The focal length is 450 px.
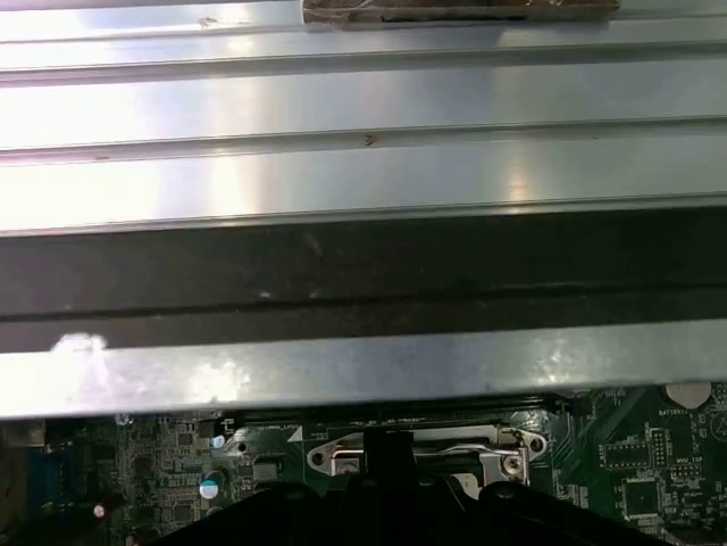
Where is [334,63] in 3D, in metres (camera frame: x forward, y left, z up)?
(0.229, 0.013, 0.109)

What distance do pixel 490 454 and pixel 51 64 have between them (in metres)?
0.278

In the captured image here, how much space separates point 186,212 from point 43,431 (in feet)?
0.371

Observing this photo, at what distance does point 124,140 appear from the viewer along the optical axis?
0.737 feet

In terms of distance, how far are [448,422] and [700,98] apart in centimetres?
21.3

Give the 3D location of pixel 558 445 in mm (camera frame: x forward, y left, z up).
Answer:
(194, -86, -72)

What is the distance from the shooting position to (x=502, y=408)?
7.57 inches

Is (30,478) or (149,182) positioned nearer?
(30,478)

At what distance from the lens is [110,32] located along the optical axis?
0.225 m

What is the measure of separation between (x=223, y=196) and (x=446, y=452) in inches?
6.33

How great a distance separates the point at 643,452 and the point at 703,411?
1.28 inches

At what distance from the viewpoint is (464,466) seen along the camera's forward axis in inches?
7.34

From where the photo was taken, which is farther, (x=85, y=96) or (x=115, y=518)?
(x=85, y=96)

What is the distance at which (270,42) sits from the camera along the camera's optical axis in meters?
0.227

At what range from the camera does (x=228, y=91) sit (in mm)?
227

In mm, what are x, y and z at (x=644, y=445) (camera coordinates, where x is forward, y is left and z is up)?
(195, -124, -73)

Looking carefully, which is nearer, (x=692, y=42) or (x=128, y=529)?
(x=128, y=529)

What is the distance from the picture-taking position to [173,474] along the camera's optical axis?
189 millimetres

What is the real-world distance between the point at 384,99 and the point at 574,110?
0.323ft

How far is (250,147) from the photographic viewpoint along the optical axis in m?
0.229

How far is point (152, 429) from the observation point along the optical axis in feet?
0.624
